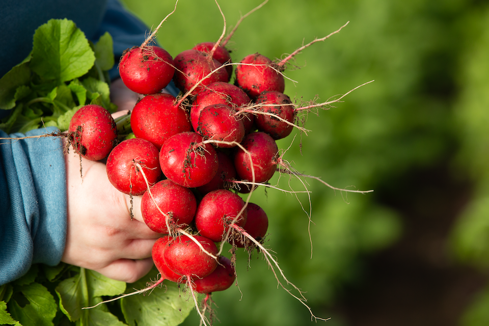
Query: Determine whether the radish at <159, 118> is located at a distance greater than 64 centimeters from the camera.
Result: Nope.
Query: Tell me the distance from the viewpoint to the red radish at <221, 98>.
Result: 28.8 centimeters.
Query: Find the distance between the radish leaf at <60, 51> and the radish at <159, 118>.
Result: 10.3 centimeters.
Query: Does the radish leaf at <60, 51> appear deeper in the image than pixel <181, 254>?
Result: Yep.
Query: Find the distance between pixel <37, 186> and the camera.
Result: 29.5 centimeters.
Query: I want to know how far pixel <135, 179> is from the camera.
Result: 28.2 centimeters.
